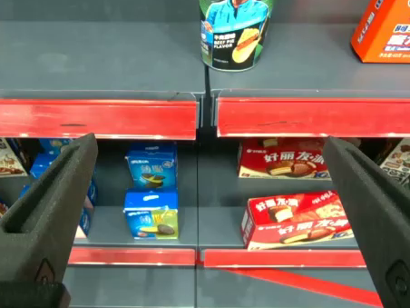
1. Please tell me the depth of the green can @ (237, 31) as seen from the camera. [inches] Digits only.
10.9
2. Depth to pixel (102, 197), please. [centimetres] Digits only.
63.0
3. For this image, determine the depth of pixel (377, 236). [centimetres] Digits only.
9.0
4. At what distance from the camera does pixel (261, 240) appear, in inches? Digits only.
21.9
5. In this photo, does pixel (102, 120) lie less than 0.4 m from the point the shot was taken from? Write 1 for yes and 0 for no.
1
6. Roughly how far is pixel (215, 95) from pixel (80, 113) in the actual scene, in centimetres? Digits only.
13.1
